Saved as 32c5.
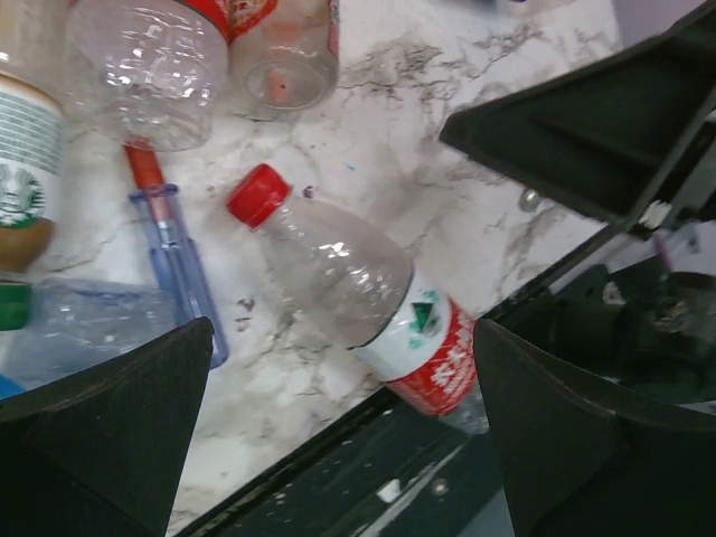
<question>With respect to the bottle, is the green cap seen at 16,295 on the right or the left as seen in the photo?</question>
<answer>left</answer>
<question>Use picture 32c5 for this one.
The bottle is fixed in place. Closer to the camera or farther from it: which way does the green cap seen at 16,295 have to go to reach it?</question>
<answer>farther</answer>
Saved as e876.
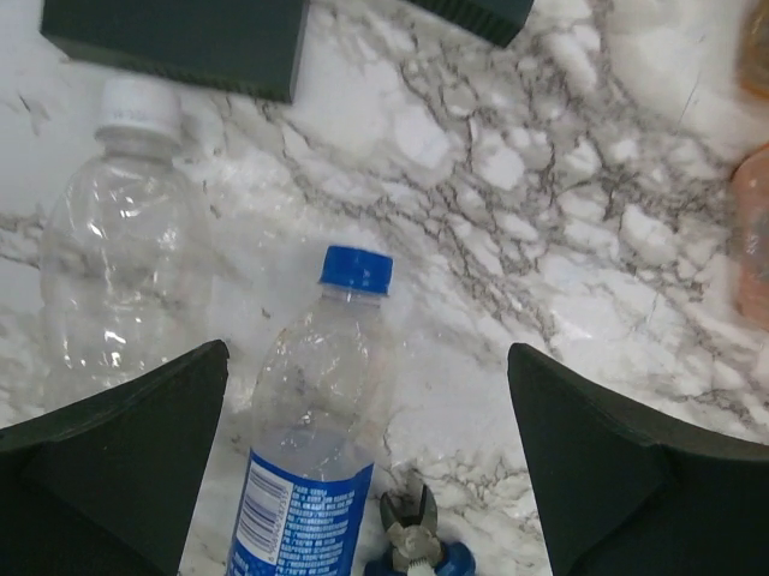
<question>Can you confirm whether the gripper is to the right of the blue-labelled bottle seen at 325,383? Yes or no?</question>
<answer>yes</answer>
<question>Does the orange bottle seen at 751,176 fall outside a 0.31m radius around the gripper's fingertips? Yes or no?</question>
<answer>no</answer>
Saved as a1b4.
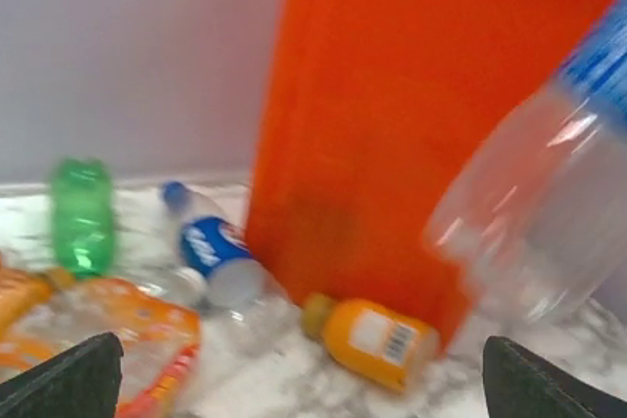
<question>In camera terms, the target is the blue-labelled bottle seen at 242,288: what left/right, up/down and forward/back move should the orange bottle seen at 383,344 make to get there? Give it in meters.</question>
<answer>left 0.125m, up 0.046m, forward 0.046m</answer>
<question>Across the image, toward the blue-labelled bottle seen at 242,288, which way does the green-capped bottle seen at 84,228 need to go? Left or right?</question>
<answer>right</answer>
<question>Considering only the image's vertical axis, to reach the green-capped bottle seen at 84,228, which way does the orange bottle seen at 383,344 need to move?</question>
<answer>up</answer>
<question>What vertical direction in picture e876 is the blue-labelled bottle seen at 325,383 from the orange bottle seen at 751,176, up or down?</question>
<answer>down</answer>
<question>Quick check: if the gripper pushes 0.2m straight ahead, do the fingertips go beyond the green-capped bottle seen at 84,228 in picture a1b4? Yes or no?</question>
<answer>no</answer>
